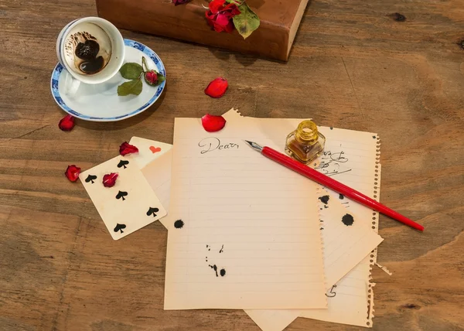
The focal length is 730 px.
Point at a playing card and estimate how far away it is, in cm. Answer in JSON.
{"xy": [122, 196], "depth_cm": 75.8}
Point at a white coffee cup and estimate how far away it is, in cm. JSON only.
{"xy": [90, 52], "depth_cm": 80.5}
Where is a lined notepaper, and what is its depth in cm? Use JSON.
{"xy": [357, 175], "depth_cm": 76.6}
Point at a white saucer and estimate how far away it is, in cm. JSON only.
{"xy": [107, 90], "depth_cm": 82.5}
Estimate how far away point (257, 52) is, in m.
0.86
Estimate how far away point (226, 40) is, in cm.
85.2
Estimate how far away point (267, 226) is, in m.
0.74
